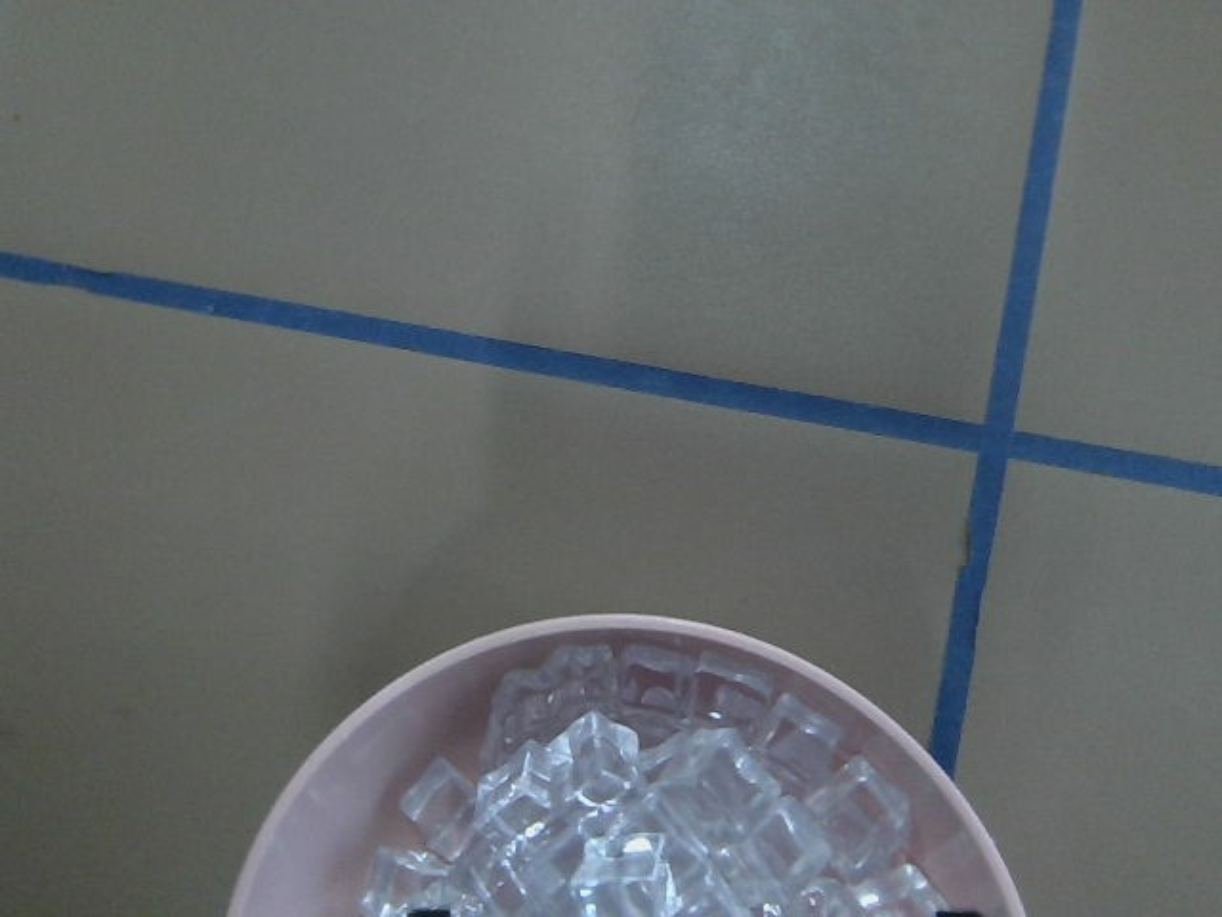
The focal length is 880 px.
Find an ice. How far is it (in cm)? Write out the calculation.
Location: (440, 801)
Edges: (422, 830), (469, 783)
Size in the image = sqrt((469 - 422)^2 + (830 - 783)^2) = 66 px
Physical size ≈ 2.0 cm
Depth = focal length * physical size / size in the image = 880 * 2.0 / 66 = 26.7 cm
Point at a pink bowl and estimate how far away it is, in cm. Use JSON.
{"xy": [308, 860], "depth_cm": 24.3}
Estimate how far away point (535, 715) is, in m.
0.268
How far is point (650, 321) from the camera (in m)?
0.320
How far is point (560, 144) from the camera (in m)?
0.327
